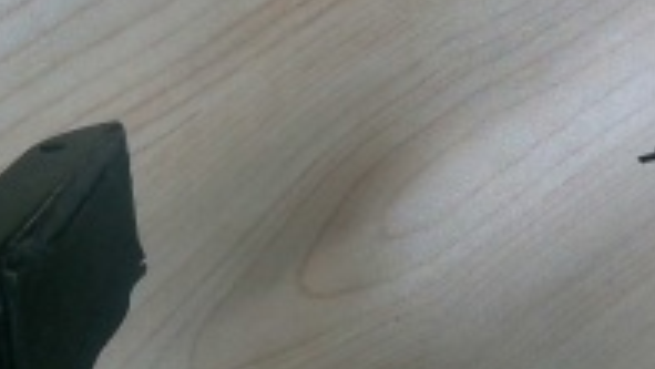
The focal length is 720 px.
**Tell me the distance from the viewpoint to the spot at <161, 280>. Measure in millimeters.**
I'd say 157 mm.

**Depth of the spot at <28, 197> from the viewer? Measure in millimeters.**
That's 82 mm.

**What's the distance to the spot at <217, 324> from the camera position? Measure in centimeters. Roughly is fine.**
It's 16 cm away.

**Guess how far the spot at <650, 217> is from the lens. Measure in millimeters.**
163 mm, roughly.

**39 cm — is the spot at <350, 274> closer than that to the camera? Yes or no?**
Yes.

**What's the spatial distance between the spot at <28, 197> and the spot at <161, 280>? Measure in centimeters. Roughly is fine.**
About 8 cm.

